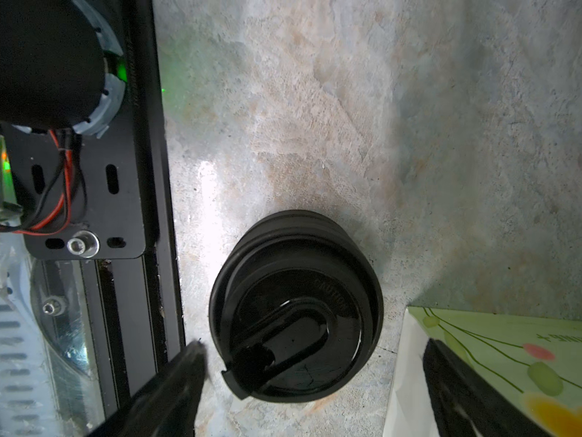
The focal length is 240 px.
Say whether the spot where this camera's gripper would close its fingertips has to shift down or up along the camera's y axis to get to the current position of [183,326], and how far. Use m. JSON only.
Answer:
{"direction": "down", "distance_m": 0.021}

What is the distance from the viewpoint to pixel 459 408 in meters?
0.077

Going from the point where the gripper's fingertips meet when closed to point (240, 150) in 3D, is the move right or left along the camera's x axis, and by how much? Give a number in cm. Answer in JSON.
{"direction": "left", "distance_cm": 3.9}

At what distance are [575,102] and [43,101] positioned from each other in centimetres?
29.6

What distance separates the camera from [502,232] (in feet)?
0.529

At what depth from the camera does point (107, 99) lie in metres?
0.134

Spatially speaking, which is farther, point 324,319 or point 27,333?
point 27,333

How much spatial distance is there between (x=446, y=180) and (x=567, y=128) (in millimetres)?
86

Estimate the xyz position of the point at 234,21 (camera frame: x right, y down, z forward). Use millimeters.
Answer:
(-32, -107, 144)

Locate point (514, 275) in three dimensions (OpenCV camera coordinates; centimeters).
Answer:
(16.3, 3.9, 16.6)

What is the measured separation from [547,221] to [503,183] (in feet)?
0.143

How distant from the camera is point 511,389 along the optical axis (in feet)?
0.343

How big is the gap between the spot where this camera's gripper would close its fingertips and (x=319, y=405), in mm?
126

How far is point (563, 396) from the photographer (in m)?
0.100

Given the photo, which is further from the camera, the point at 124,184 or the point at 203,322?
the point at 203,322

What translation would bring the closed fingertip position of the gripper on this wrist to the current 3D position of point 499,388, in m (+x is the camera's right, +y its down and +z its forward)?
(0.087, 0.023, 0.010)

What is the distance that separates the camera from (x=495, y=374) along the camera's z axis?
113 millimetres

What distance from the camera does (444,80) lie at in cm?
14.6

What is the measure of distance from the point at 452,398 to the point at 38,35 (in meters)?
0.196

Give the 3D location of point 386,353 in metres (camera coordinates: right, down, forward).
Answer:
(0.072, 0.095, 0.180)

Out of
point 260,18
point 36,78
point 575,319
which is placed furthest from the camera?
point 575,319

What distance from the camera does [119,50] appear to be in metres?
0.136

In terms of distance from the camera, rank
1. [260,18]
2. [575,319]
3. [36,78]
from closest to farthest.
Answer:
[36,78] < [260,18] < [575,319]

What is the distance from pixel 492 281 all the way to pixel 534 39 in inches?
5.88

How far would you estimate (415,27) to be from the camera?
141mm

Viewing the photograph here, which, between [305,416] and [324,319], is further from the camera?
[305,416]

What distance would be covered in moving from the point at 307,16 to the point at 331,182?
0.302 ft
